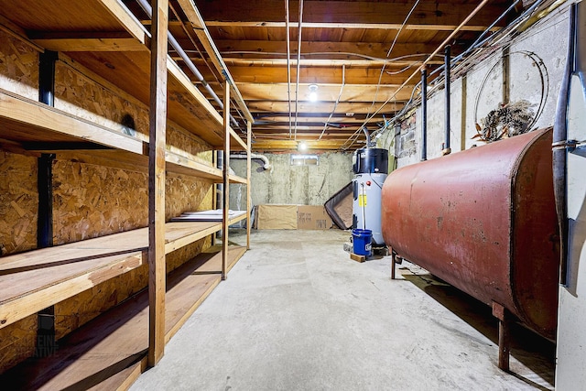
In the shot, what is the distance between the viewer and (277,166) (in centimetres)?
597

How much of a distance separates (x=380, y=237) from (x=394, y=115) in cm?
204

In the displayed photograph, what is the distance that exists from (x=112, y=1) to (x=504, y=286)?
2.01 meters

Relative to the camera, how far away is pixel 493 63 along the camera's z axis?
1.81 m

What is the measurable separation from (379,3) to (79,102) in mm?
2251

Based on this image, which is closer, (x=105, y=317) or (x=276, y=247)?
(x=105, y=317)

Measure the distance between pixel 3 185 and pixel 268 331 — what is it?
1.48 metres

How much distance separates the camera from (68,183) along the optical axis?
1.19 meters

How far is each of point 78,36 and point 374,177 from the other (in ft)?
10.7

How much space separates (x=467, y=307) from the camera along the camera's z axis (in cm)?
160

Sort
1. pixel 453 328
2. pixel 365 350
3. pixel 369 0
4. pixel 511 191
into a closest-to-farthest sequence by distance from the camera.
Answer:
pixel 511 191
pixel 365 350
pixel 453 328
pixel 369 0

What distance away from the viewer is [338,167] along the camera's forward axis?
597cm

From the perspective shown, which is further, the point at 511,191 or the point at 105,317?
the point at 105,317

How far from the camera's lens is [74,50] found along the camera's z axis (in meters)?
1.07

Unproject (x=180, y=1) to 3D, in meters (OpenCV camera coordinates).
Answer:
(-0.63, -1.09, 1.17)

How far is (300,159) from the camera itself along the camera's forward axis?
19.8 feet

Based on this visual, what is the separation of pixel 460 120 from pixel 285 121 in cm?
257

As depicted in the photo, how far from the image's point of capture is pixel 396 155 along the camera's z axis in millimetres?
3555

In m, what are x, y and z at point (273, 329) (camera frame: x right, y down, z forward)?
(-0.12, 0.83, 1.29)

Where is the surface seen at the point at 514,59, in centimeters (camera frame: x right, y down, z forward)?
(174, -107, 163)

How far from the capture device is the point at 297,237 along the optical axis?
14.3 feet

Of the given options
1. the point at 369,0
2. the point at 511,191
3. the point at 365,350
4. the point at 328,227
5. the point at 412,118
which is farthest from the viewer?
the point at 328,227

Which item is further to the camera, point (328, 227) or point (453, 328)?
point (328, 227)
